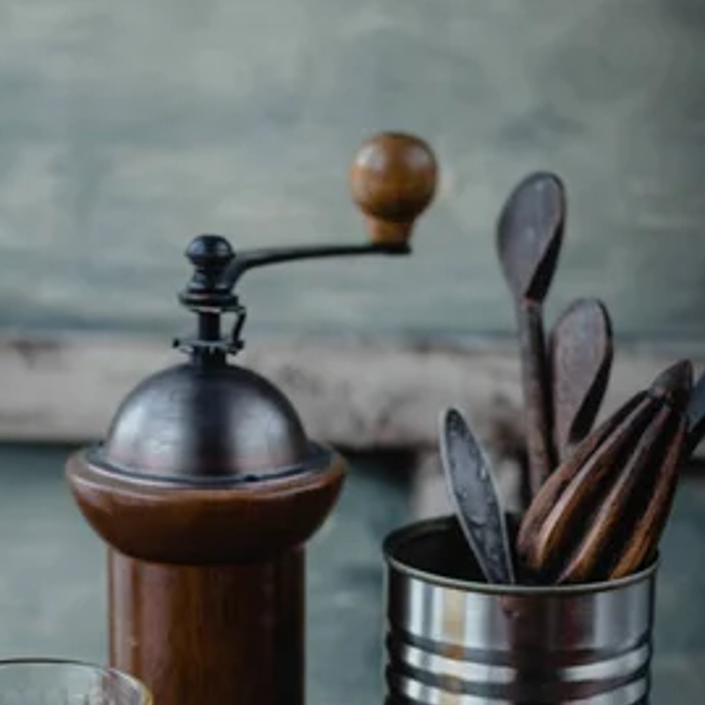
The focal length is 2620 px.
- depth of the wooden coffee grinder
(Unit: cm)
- about 72.2 centimetres
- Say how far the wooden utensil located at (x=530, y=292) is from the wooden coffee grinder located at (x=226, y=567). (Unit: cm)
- about 11.6 centimetres
